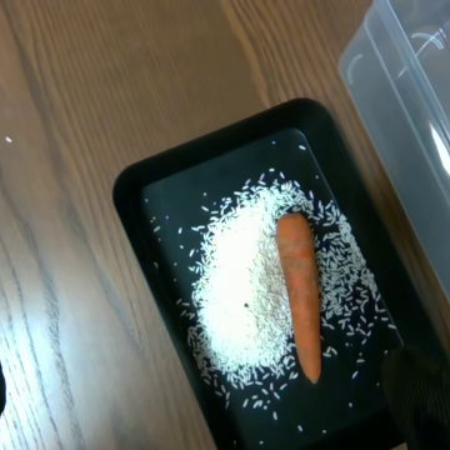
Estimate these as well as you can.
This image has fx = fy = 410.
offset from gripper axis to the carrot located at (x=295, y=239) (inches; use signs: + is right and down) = [+3, +3]
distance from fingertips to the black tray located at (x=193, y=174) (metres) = 0.27
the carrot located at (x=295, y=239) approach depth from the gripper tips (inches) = 9
